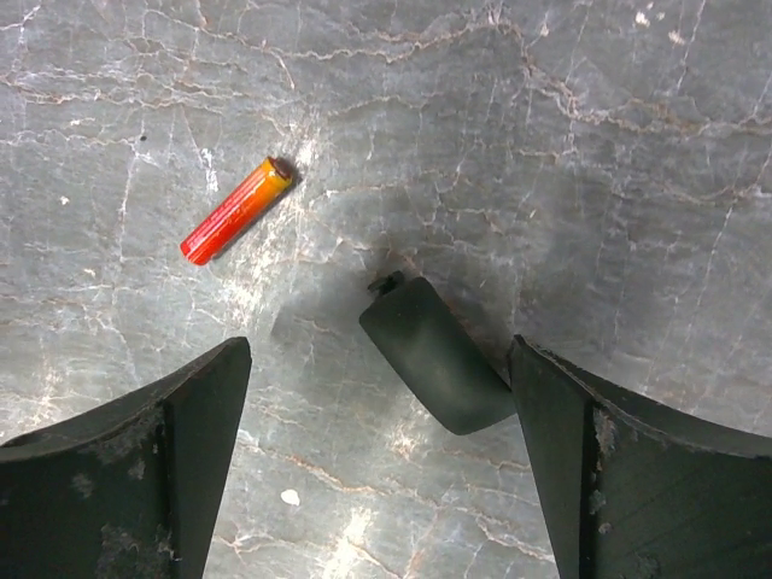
Input: How much do the fingers need to go left or right to get in line with the red-orange battery seen at column 269, row 180 (centimeters)?
Output: left 3.2
Input: How far is it, along the gripper's heading, from the fingertips to the red-orange battery seen at column 269, row 180 (centimeters)?
Output: 3.6
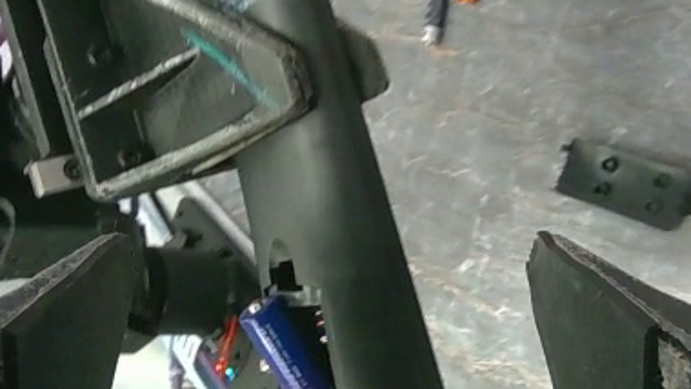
Input: How much do the fingers need to go left or right to get in line with the dark purple battery seen at column 275, row 339 (centimeters)?
Output: left 1.1
